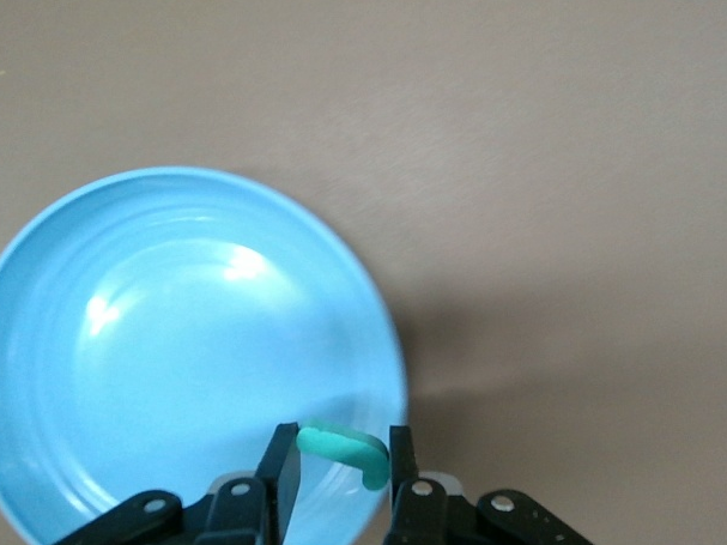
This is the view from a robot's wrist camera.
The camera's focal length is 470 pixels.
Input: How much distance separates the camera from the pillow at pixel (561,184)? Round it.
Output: I can't spot any pillow.
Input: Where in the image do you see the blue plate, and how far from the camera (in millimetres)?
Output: (127,341), 222 millimetres
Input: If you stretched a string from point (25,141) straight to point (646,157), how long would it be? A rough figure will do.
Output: Around 292 millimetres
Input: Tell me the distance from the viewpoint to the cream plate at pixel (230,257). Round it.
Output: No cream plate in view, so I can't say.
